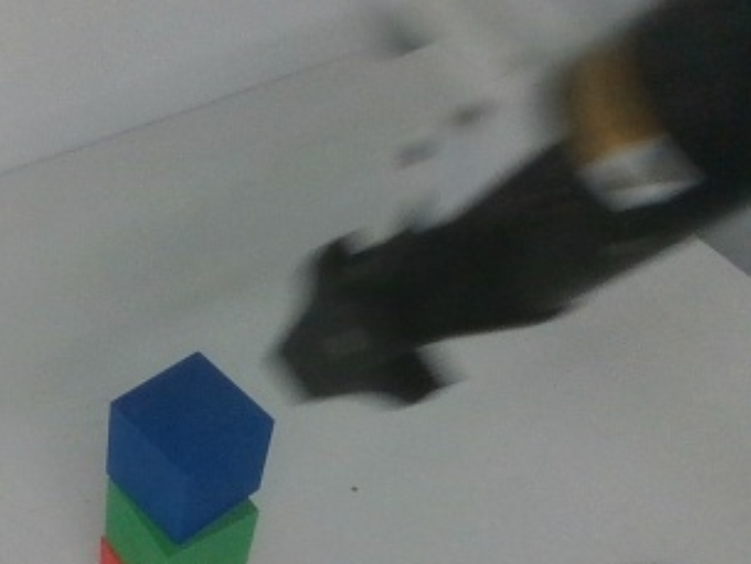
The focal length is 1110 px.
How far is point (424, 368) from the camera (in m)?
0.343
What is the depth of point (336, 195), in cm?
80.0
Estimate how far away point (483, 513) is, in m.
0.631
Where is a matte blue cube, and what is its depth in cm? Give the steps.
Pixel: (190, 427)
Endpoints: (133, 390), (241, 498)
Size in the image = √((241 - 133)² + (498 - 390)²) = 153 px
Physical size ≈ 6.5 cm
Distance = focal length · physical size / size in the image = 1110 · 6.5 / 153 = 47.2 cm
